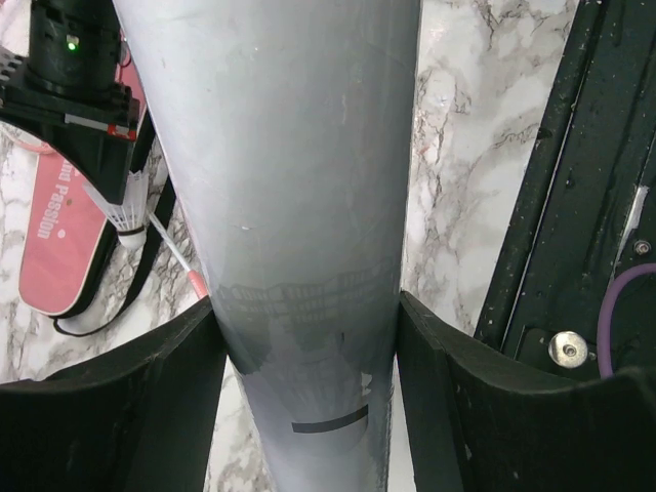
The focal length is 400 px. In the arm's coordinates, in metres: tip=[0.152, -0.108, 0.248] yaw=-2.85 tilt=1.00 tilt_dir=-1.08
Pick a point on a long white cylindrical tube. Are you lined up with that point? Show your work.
Long white cylindrical tube: at (308, 185)
Where the gripper would land if lowered vertically: (313, 301)
Error right in the image: about 0.023 m
Error up in the image: about 0.025 m
Image right, in the arm's axes = (cos(yaw), sin(yaw)) = (cos(-2.85), sin(-2.85)) = (-0.958, -0.287)
Image up, in the arm's axes = (-sin(yaw), cos(yaw)) = (0.287, -0.958)
Move = error right * image right + error up * image up = 0.023 * (-0.958, -0.287) + 0.025 * (0.287, -0.958) = (-0.015, -0.031) m
New position = tip + move = (0.152, -0.108) + (-0.015, -0.031) = (0.137, -0.139) m
Length of the move = sqrt((-0.015)^2 + (-0.031)^2) = 0.034 m
Lined up (within 0.02 m)? 0.034 >= 0.02, so no
